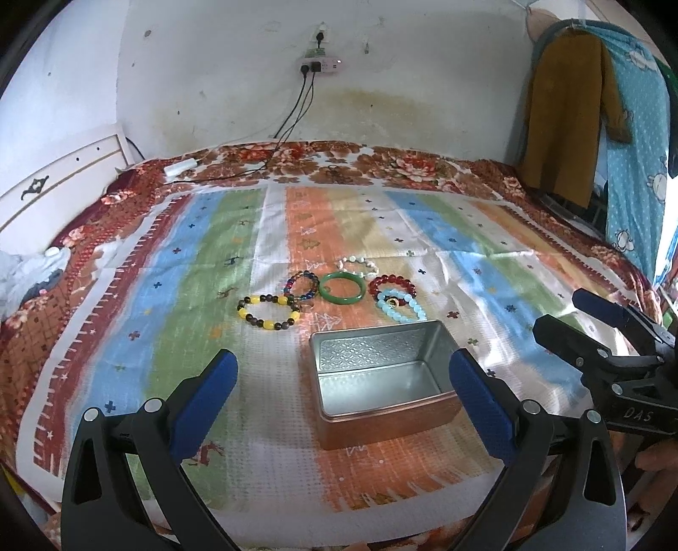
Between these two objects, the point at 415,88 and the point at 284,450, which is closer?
the point at 284,450

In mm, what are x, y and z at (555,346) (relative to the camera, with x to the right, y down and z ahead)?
(113, 36, 102)

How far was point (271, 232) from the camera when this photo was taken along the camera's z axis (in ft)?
1.725

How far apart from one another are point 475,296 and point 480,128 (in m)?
1.162

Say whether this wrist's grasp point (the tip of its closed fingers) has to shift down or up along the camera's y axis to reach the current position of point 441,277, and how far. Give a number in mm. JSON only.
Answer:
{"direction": "up", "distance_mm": 39}

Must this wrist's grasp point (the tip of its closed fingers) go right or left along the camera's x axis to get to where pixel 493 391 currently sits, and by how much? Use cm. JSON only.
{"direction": "right", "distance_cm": 5.2}

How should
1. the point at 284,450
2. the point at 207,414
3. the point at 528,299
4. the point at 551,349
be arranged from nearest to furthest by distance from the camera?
the point at 207,414
the point at 551,349
the point at 284,450
the point at 528,299

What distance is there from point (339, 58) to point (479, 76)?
71.9 cm

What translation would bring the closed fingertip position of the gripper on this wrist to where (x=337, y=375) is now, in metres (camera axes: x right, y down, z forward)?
(-0.006, 0.070, 0.142)

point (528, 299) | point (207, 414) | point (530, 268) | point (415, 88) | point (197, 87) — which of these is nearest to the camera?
point (207, 414)

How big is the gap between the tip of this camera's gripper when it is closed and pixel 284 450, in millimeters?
144

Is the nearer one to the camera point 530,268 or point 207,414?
point 207,414

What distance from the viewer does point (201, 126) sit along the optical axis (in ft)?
2.858

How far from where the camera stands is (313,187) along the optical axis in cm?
76.5

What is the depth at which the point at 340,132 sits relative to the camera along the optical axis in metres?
1.019

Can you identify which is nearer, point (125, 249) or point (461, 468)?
point (461, 468)

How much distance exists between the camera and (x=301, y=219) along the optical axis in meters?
0.588

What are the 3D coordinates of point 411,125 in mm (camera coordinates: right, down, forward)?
(316, -721, 1037)

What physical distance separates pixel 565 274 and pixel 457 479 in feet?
2.117

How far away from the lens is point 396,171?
3.211 feet

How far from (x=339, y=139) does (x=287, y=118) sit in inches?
9.90

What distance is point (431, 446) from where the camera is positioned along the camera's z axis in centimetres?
20.3

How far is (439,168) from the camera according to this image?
1.010 m

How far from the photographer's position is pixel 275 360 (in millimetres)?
278

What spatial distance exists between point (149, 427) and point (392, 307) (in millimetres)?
350

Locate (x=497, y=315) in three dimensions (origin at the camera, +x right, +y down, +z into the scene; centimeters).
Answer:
(25.5, 5.9, 37.5)

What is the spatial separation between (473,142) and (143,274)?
1.470m
